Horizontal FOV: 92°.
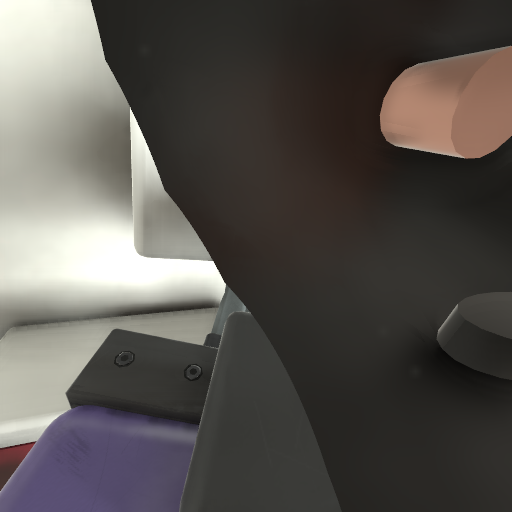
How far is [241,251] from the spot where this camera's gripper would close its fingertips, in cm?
13.3

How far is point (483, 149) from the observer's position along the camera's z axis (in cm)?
5.0

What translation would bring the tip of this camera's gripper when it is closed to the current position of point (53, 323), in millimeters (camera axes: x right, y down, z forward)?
(-152, 42, 19)

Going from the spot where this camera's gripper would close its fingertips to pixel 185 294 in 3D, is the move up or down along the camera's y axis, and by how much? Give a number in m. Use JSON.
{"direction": "down", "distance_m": 0.024}

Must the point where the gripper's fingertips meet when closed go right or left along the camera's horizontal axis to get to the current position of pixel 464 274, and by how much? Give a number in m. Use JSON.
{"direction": "right", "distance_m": 0.036}

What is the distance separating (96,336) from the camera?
170 mm

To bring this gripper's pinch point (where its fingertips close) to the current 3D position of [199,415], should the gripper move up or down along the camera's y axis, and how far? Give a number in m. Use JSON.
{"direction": "down", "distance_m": 0.029}

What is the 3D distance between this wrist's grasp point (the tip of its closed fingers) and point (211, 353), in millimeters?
93

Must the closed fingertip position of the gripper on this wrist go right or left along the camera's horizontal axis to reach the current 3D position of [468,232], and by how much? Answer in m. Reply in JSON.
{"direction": "right", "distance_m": 0.047}

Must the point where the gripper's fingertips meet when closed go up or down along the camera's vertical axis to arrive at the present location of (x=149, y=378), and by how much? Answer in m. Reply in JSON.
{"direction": "down", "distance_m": 0.023}

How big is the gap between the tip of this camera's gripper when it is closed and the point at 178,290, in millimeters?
79

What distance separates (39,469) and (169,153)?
59 mm

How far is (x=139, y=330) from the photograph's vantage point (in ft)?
0.58

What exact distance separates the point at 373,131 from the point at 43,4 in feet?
0.48

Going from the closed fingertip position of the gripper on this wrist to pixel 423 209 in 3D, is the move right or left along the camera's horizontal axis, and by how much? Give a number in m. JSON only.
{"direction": "right", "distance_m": 0.037}

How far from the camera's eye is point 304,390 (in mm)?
18

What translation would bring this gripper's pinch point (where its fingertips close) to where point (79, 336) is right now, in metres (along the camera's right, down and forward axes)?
(-0.128, 0.048, 0.010)

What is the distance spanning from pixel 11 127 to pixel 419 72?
0.562ft

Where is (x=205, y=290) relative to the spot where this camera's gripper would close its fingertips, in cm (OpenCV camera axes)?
(-4.8, 2.1, 4.0)

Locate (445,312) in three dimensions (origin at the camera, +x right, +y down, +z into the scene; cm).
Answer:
(3.1, 0.9, 4.1)
